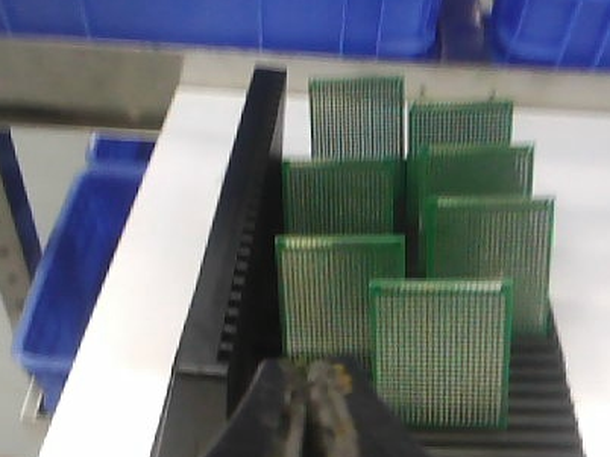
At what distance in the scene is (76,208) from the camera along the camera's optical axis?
1.025 m

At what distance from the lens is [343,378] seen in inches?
4.56

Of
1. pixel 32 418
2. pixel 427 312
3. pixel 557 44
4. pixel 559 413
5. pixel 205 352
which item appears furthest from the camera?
pixel 32 418

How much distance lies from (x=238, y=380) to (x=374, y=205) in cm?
13.1

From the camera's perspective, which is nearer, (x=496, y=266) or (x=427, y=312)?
(x=427, y=312)

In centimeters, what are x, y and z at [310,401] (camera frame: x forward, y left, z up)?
(11.6, -0.1, -2.7)

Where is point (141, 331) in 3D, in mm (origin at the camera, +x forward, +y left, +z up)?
(422, 93, -59)

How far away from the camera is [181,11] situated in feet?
1.920

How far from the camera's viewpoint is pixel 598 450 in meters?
0.375

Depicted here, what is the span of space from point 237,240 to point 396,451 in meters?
0.260

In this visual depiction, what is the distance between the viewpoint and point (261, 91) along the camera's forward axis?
448 millimetres

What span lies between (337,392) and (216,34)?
0.527 meters

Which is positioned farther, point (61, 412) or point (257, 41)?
point (257, 41)

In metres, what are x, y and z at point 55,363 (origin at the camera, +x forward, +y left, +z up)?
(0.879, 0.294, -0.159)

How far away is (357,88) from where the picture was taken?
0.467 meters

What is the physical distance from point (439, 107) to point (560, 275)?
13.5cm

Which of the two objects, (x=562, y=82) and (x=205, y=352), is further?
(x=562, y=82)

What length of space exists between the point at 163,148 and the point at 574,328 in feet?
1.028

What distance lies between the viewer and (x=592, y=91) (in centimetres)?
60.4

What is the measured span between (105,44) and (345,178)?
0.299 meters

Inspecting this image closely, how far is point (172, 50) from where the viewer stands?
603 millimetres

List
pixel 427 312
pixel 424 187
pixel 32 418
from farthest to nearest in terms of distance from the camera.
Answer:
pixel 32 418 > pixel 424 187 > pixel 427 312

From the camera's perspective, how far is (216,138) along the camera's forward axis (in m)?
0.569
